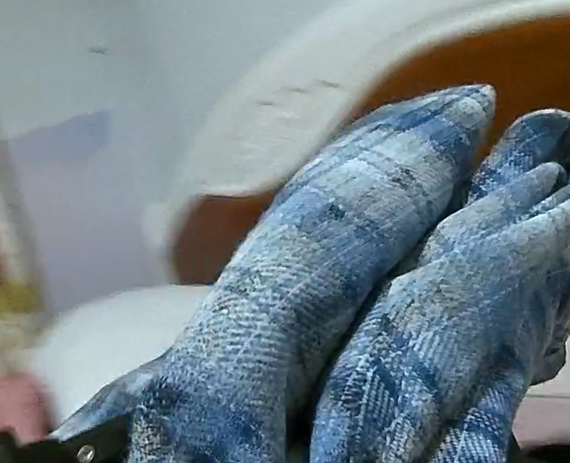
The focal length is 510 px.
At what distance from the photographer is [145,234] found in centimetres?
143.0

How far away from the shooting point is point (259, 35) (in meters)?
0.845

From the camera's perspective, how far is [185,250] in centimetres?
122.7

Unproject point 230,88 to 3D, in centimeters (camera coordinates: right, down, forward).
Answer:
(-11.2, -27.6, 96.2)

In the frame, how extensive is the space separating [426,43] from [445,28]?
31 mm

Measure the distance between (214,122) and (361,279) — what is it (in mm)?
916

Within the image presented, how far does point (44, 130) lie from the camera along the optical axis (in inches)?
53.18

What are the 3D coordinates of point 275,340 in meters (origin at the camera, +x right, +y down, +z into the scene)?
(-0.002, 0.017, 0.079)

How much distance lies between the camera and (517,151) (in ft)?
0.364

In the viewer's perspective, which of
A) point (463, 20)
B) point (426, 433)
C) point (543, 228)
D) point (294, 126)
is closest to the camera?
point (426, 433)

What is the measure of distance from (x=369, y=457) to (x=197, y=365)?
3.0cm

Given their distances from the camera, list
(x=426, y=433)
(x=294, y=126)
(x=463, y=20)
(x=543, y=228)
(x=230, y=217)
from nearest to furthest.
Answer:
(x=426, y=433) < (x=543, y=228) < (x=463, y=20) < (x=294, y=126) < (x=230, y=217)

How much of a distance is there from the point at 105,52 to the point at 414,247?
5.249 feet

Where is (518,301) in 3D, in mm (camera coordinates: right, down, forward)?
(45, 13, 91)

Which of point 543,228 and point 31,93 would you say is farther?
point 31,93

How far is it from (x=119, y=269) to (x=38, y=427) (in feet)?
1.707

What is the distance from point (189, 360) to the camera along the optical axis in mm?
77

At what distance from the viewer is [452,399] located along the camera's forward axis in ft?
0.259

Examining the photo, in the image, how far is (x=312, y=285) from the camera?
8.4cm

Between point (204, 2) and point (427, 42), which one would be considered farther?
point (204, 2)

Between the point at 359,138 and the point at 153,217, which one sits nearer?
the point at 359,138

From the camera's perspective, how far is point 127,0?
4.464 ft

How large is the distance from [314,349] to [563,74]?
1.288 ft
